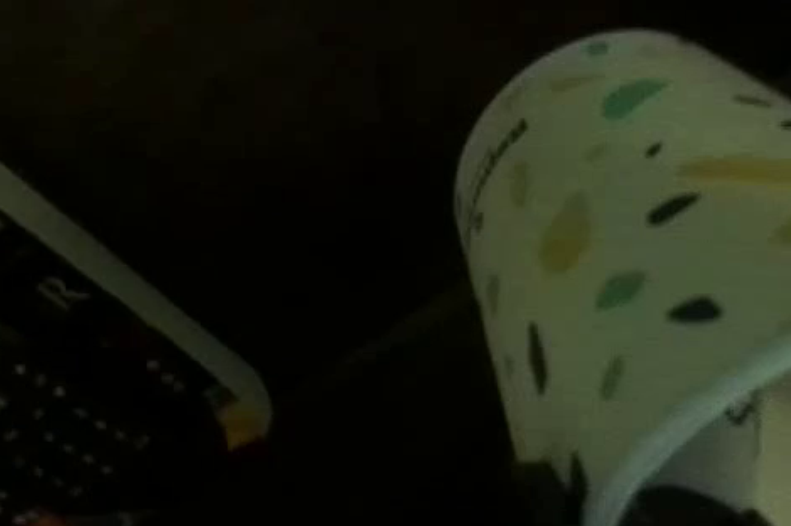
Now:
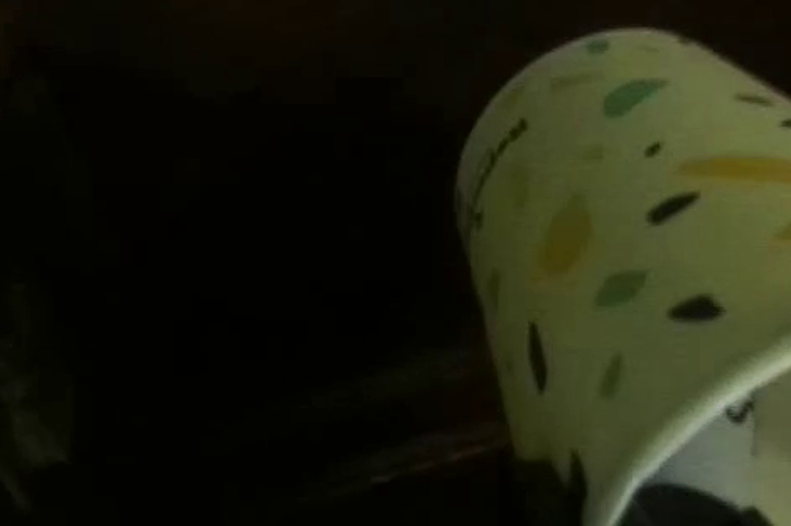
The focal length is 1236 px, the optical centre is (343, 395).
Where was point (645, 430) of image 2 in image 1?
moved
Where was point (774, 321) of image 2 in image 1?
moved
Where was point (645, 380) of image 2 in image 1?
moved
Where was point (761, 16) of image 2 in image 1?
out of view
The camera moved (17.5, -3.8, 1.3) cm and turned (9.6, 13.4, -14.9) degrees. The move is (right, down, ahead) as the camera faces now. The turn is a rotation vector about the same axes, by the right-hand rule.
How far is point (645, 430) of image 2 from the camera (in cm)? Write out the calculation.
Match in image 1: it moved, so can't triangulate
Estimated depth: about 14.3 cm
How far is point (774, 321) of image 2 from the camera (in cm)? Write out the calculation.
Match in image 1: it moved, so can't triangulate
Estimated depth: about 13.9 cm
